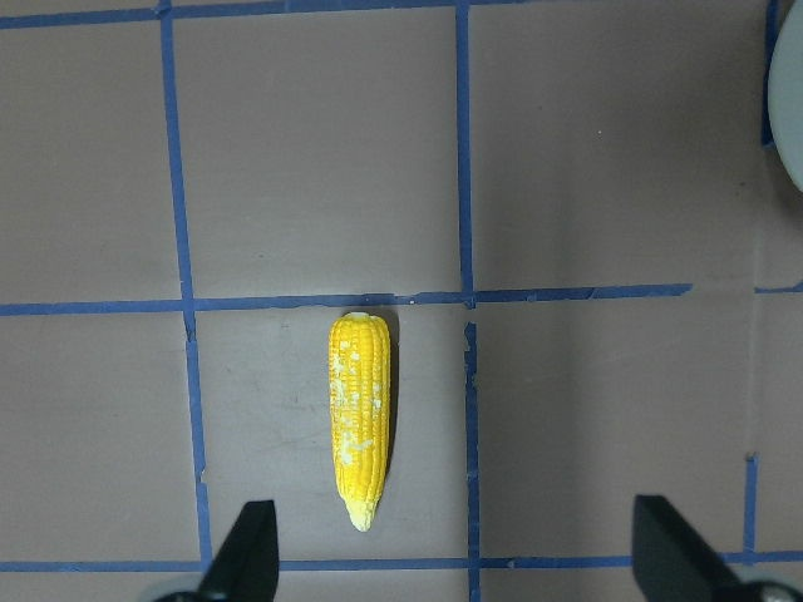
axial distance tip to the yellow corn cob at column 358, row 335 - 28.9 centimeters
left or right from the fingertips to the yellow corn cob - left
